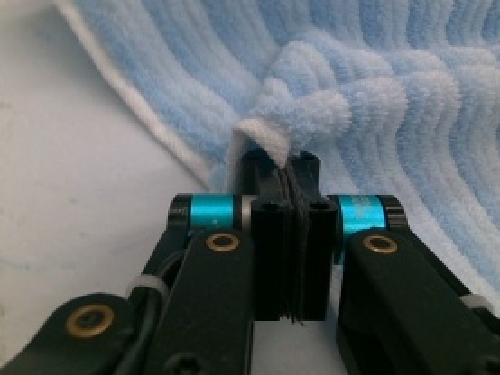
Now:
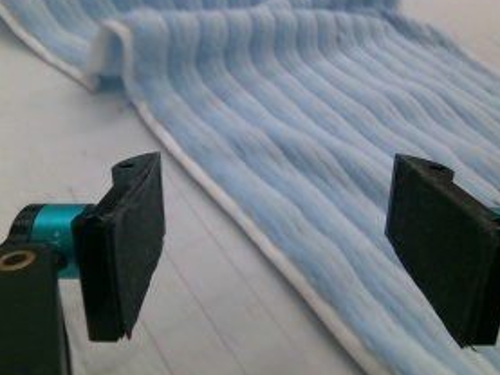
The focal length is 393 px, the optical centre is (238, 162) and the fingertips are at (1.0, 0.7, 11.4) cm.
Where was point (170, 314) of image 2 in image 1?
out of view
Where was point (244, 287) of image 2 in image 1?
out of view
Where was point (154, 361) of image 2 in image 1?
out of view
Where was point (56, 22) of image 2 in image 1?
[173, 57]
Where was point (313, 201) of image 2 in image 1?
out of view
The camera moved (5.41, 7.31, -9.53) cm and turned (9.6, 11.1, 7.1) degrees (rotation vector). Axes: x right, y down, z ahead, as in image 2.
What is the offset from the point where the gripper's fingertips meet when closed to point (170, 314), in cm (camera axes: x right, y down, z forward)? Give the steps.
Match in image 1: out of view, so can't triangulate
Depth by eye ≈ 13.6 cm
Right of the camera = (x - centre x) × depth / focal length = (170 - 238) × 13.6 / 393 = -2.4 cm
Down from the camera = (y - centre y) × depth / focal length = (314 - 162) × 13.6 / 393 = 5.3 cm
From the fingertips = (right, down, depth) - fingertips = (-2.4, 5.3, 13.6) - (1.0, 0.7, 11.4) = (-3.4, 4.6, 2.2) cm
Between the fingers? no
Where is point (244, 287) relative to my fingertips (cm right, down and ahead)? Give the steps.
Match in image 1: out of view, so can't triangulate
Depth by eye ≈ 14.8 cm
Right of the camera = (x - centre x) × depth / focal length = (244 - 238) × 14.8 / 393 = 0.2 cm
Down from the camera = (y - centre y) × depth / focal length = (287 - 162) × 14.8 / 393 = 4.7 cm
From the fingertips = (right, down, depth) - fingertips = (0.2, 4.7, 14.8) - (1.0, 0.7, 11.4) = (-0.8, 4.0, 3.4) cm
Between the fingers? no
